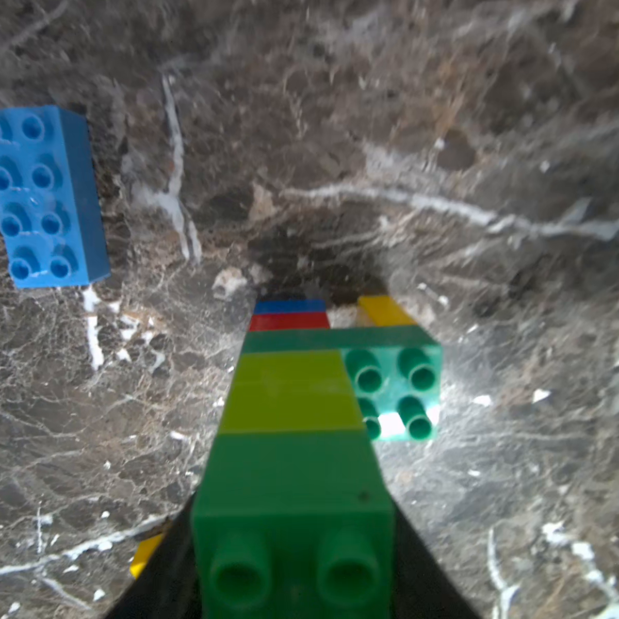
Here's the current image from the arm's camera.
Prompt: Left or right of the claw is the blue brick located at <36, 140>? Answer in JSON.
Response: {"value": "left"}

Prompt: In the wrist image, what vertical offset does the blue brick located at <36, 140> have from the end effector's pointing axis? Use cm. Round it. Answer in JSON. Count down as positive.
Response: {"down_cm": -8}

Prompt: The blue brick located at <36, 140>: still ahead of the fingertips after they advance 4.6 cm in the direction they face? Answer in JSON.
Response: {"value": true}

